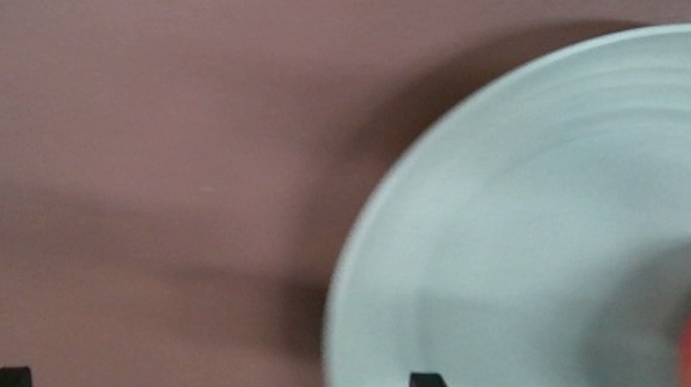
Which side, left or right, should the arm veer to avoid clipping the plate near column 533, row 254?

left

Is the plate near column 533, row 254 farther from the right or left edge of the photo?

left

